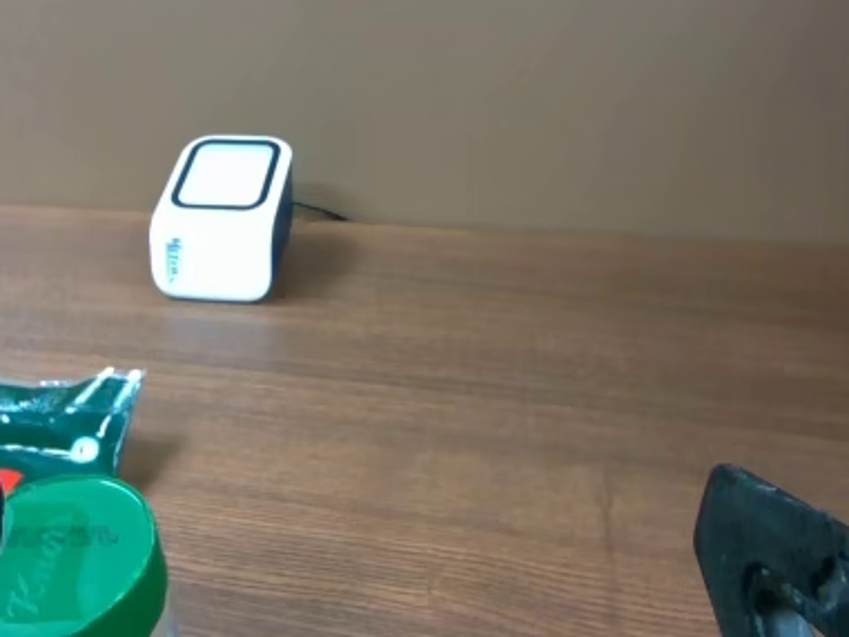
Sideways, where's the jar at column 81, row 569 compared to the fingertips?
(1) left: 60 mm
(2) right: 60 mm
(1) left: 60 mm

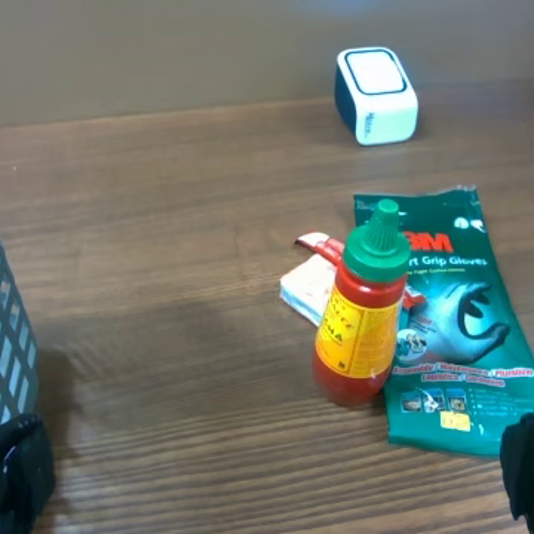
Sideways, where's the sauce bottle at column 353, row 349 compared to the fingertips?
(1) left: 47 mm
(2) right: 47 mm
(2) right: 47 mm

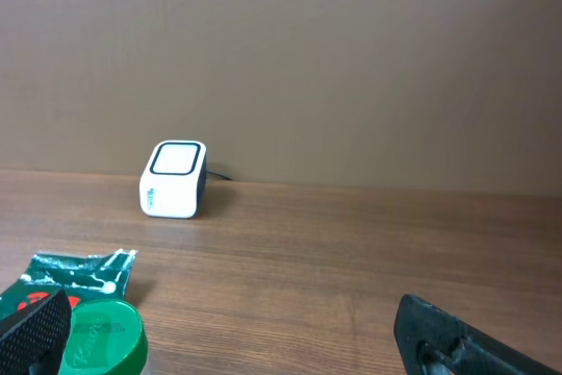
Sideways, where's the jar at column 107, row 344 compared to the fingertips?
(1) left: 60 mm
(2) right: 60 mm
(1) left: 60 mm

